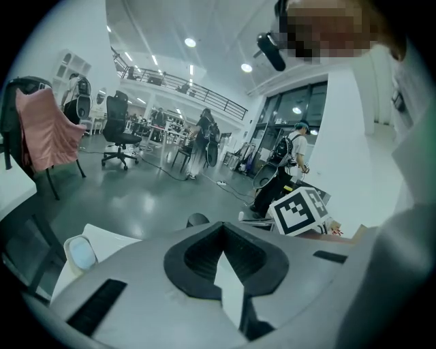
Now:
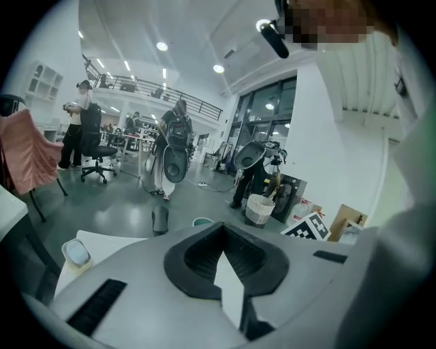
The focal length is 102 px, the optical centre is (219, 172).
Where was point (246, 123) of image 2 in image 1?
[271, 125]
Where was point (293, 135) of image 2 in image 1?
[320, 143]
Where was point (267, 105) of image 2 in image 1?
[294, 109]
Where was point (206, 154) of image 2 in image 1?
[226, 153]
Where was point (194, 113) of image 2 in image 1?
[219, 111]
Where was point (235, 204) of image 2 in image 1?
[255, 207]
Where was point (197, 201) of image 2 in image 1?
[215, 200]
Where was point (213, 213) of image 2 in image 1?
[228, 214]
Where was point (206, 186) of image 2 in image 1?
[224, 185]
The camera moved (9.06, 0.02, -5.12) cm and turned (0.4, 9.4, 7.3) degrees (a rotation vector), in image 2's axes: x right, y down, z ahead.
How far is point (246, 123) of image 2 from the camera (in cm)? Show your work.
In image 1: (271, 125)
Lens distortion: too large to triangulate
Depth ≈ 429.2 cm
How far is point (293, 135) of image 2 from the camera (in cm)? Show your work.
In image 1: (320, 143)
Lens distortion: too large to triangulate
Depth ≈ 232.0 cm
